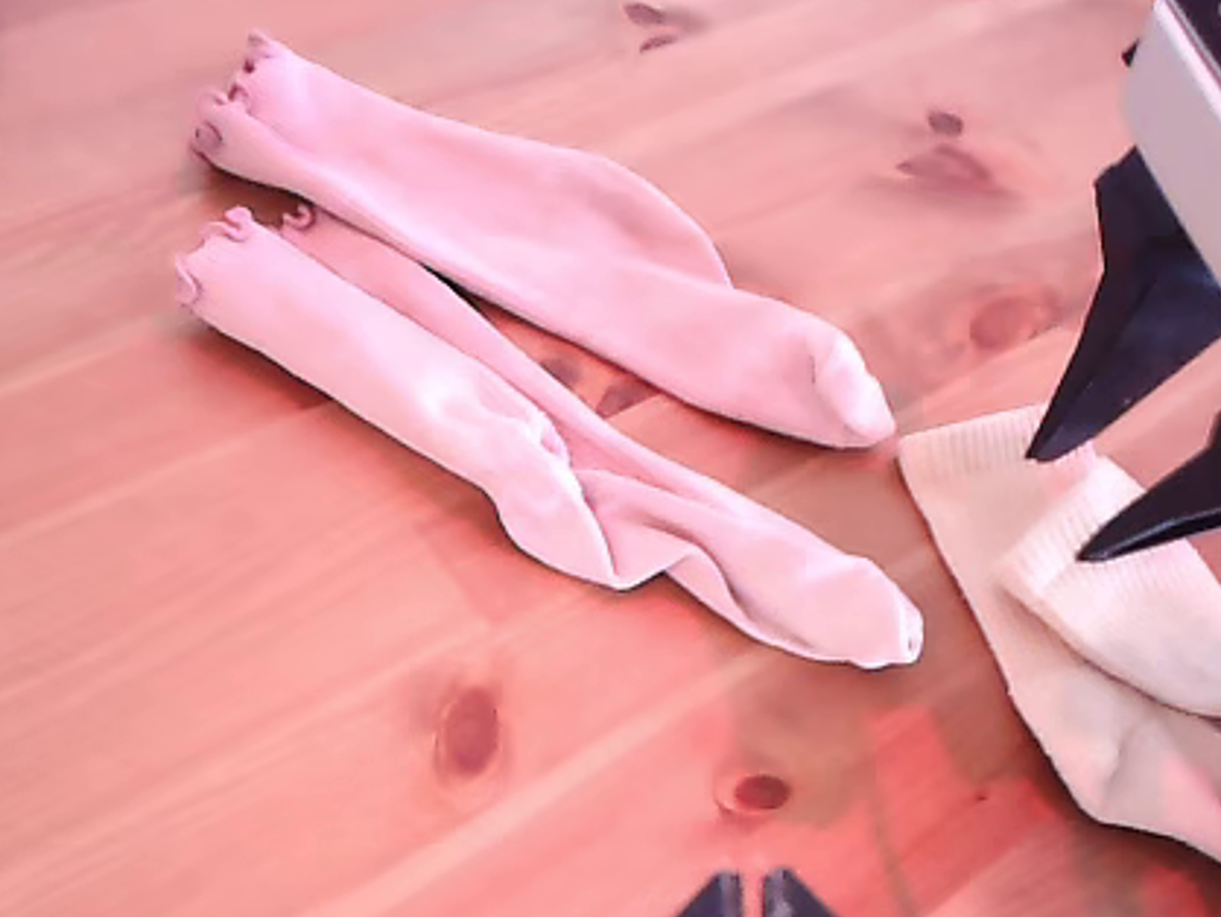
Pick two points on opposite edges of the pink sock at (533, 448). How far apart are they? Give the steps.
Physical size: about 23.7 cm
Endpoints: (205, 232), (866, 668)
Size in the image = sqrt((866 - 205)^2 + (668 - 232)^2) = 792 px
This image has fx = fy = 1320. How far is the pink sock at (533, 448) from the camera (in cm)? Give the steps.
Distance from the camera = focal length * physical size / size in the image = 1320 * 23.7 / 792 = 39.5 cm
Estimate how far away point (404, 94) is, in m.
0.482
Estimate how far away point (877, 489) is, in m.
0.441
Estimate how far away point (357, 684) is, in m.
0.366
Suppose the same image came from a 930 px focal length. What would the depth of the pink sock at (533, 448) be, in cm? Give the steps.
Distance from the camera = focal length * physical size / size in the image = 930 * 23.7 / 792 = 27.8 cm
